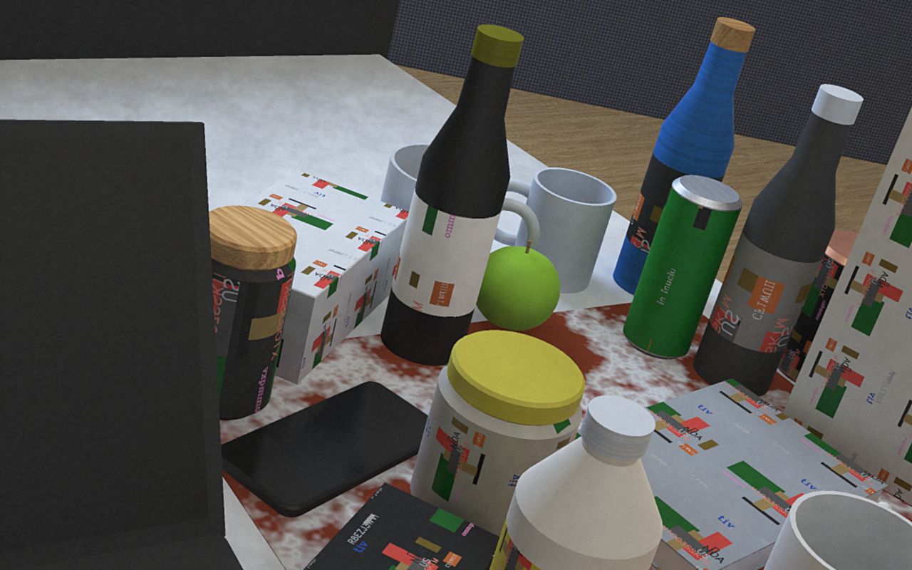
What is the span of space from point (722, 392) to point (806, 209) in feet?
0.463

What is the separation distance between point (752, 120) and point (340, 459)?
2.947m

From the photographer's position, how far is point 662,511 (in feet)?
2.451

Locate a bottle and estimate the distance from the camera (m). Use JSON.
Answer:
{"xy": [454, 210], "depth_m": 0.815}

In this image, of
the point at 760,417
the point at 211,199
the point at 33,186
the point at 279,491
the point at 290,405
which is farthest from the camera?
the point at 211,199

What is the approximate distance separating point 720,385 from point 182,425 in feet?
1.374

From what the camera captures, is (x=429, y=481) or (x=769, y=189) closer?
(x=429, y=481)

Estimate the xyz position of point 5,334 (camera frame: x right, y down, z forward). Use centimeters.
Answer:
(-21.3, 2.3, 59.4)

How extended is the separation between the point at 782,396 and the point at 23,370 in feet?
1.881

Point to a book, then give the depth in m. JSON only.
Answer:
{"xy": [734, 477], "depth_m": 0.799}

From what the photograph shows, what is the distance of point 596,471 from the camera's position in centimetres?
54.1

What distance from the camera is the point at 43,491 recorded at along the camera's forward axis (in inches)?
23.80

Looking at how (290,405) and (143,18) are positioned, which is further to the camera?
(143,18)

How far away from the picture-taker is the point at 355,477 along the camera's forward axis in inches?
28.63

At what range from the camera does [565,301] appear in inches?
39.67

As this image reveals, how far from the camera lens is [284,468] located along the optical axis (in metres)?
0.719

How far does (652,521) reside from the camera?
553 mm

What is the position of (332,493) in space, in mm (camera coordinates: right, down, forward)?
(-70, 118, 712)

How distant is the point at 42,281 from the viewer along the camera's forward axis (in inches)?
23.76
